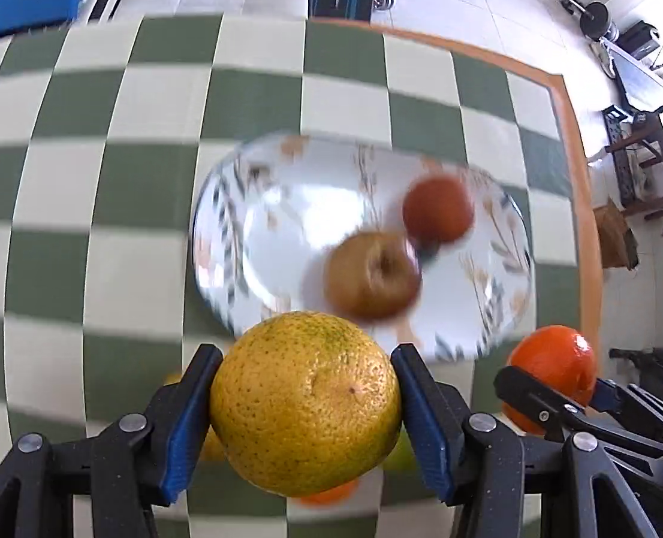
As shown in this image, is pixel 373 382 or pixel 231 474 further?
pixel 231 474

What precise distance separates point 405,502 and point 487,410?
0.11 meters

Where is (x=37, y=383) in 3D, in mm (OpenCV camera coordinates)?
(-221, 91, 204)

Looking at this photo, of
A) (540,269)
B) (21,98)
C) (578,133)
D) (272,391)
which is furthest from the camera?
(578,133)

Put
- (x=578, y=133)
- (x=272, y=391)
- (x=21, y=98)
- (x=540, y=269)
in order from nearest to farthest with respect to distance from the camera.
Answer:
1. (x=272, y=391)
2. (x=21, y=98)
3. (x=540, y=269)
4. (x=578, y=133)

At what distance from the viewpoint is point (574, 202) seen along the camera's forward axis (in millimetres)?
353

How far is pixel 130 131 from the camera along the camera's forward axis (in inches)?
9.53

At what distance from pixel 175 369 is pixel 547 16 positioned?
2.46m

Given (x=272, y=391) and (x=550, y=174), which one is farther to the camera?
(x=550, y=174)

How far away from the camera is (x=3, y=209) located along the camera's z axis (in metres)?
0.21

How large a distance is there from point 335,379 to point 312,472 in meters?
0.03

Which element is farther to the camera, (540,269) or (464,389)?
(540,269)

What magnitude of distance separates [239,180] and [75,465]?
0.21 meters

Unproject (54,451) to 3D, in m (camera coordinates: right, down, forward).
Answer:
(-0.064, 0.045, 0.061)

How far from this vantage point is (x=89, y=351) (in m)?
0.22

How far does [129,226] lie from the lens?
9.31 inches

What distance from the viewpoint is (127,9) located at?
52.1 centimetres

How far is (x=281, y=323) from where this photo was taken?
97mm

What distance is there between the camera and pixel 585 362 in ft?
0.51

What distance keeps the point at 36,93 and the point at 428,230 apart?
353 millimetres

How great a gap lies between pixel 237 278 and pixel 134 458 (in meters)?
0.18

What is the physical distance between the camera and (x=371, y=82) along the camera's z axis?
0.30 m

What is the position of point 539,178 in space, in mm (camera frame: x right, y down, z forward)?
(224, -93, 340)
